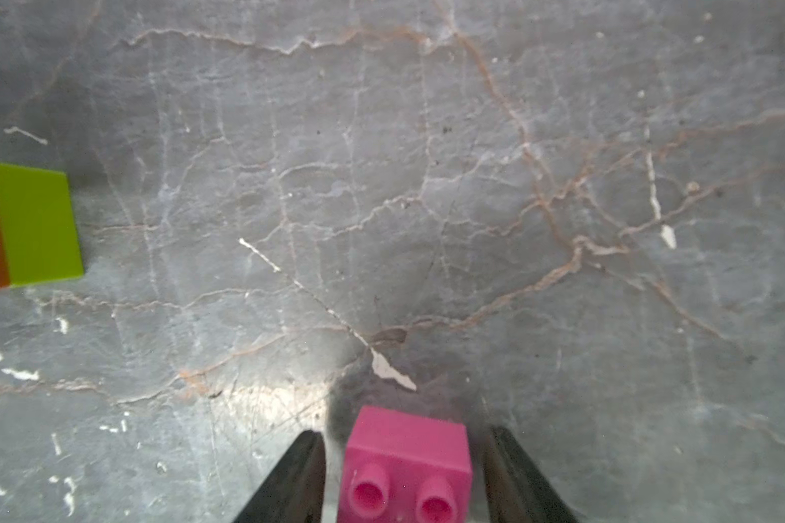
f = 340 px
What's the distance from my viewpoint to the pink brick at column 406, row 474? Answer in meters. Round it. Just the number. 0.08
